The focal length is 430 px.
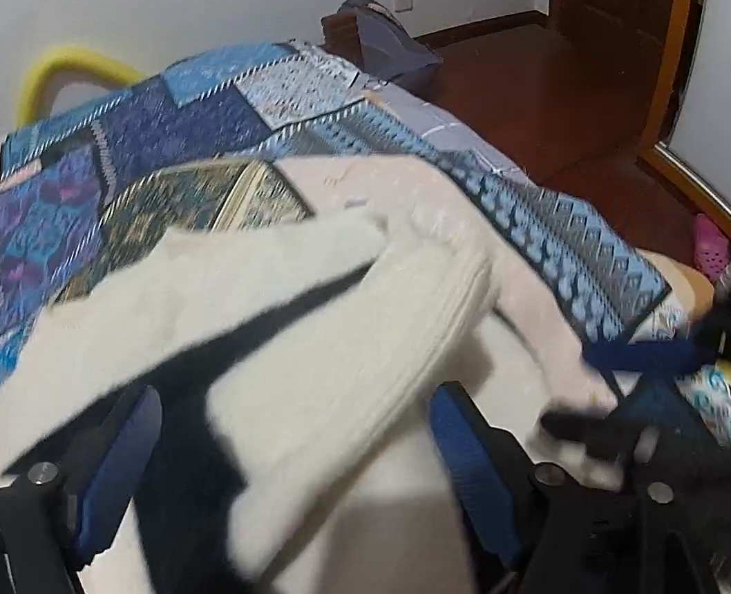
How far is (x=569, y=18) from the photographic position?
5.156 feet

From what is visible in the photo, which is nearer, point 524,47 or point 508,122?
point 508,122

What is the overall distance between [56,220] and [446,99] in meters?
1.31

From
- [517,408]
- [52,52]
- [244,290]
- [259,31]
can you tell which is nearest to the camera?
[517,408]

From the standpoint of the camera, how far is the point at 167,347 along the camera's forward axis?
21.7 cm

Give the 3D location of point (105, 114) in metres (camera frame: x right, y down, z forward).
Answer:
(-0.375, -0.271, 0.497)

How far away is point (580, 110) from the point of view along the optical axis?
51.99 inches

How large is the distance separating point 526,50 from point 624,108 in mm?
551

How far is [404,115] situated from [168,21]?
1.07 m

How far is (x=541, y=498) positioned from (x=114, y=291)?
11.00 inches

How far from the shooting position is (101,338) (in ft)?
0.74

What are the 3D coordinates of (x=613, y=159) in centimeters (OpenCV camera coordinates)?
(82.8, -42.5, 116.2)

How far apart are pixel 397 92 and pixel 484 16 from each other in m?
1.61

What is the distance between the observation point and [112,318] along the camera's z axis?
0.23 meters

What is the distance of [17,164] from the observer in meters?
0.46

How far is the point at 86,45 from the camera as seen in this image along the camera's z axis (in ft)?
3.01

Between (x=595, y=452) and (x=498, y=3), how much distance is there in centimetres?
216.9

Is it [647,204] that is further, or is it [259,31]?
[259,31]

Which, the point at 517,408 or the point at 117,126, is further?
the point at 117,126

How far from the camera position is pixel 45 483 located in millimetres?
58

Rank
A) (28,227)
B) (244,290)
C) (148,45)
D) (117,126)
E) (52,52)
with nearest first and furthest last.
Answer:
(244,290) < (28,227) < (117,126) < (52,52) < (148,45)

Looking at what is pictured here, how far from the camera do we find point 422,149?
1.375ft

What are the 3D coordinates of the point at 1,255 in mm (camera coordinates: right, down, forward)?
(-447, -48, 381)
